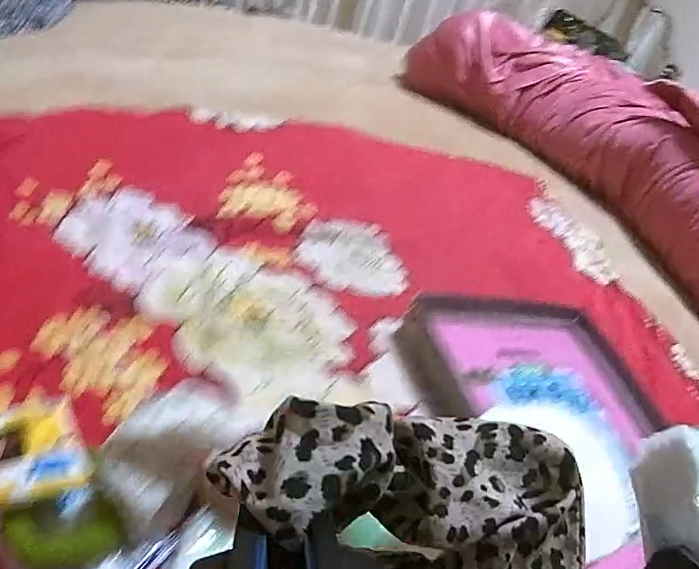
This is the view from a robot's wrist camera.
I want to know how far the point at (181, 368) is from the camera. Around 34.6 cm.
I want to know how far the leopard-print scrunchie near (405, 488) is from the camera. Around 11.2 cm.
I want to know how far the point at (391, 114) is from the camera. Around 98.5 cm.
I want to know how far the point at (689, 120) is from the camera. Around 87.7 cm.
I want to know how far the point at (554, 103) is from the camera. Around 106.7 cm.
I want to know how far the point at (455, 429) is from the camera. Around 12.0 cm.
